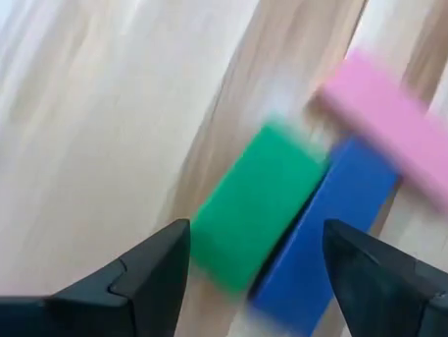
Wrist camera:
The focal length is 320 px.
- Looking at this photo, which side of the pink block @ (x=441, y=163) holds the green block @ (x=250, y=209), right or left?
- left
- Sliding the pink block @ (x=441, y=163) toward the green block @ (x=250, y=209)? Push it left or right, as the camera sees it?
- left
